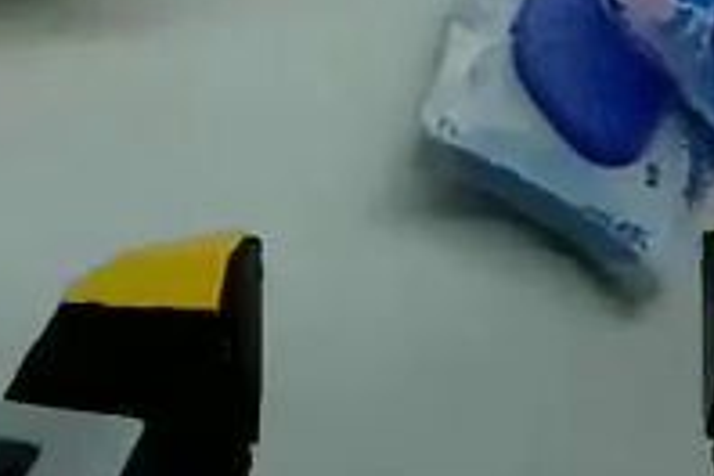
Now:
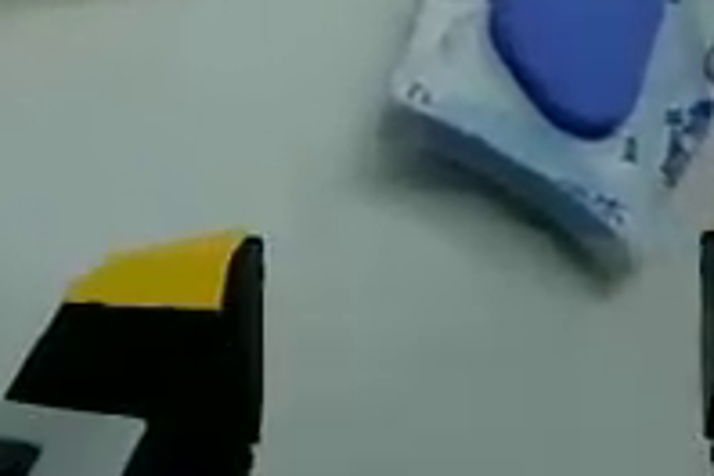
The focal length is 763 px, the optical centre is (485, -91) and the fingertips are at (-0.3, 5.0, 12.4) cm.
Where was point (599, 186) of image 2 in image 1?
[623, 212]
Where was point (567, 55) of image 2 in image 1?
[590, 85]
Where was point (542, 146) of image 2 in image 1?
[567, 173]
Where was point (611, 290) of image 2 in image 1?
[635, 313]
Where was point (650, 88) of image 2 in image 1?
[670, 115]
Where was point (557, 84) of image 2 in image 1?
[580, 113]
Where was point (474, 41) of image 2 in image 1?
[498, 73]
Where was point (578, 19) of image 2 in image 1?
[599, 50]
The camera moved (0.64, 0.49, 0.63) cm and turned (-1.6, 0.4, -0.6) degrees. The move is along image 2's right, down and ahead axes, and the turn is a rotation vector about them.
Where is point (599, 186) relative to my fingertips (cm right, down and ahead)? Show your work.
Same point in image 1: (623, 212)
Lens distortion: too large to triangulate
Estimated depth: about 25.8 cm
Right of the camera: about 4.1 cm
Down from the camera: about 9.9 cm
Offset = (right, down, depth) - fingertips = (4.1, 9.9, 25.8) - (-0.3, 5.0, 12.4) = (4.4, 4.9, 13.4) cm
If I closed now, would that point be between the fingertips? no
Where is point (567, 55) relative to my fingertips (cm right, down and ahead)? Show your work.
Same point in image 1: (590, 85)
Lens distortion: too large to triangulate
Estimated depth: about 29.7 cm
Right of the camera: about 3.3 cm
Down from the camera: about 5.8 cm
Offset = (right, down, depth) - fingertips = (3.3, 5.8, 29.7) - (-0.3, 5.0, 12.4) = (3.6, 0.8, 17.3) cm
If I closed now, would that point be between the fingertips? no
